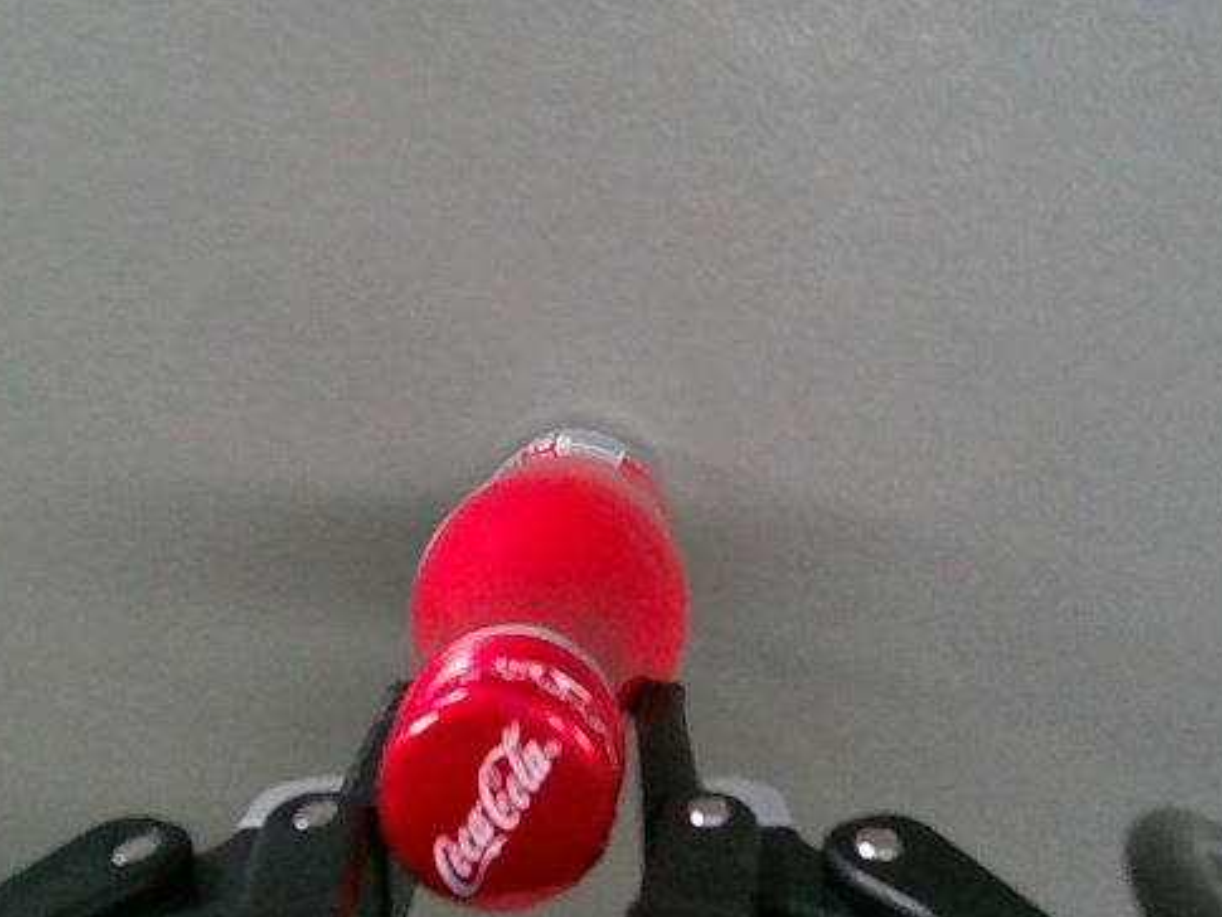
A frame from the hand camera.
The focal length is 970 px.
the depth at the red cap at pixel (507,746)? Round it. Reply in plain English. The depth of the red cap at pixel (507,746) is 10 cm.
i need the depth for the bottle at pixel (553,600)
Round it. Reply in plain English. The bottle at pixel (553,600) sits 13 cm from the camera.
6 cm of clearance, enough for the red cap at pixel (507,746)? Yes
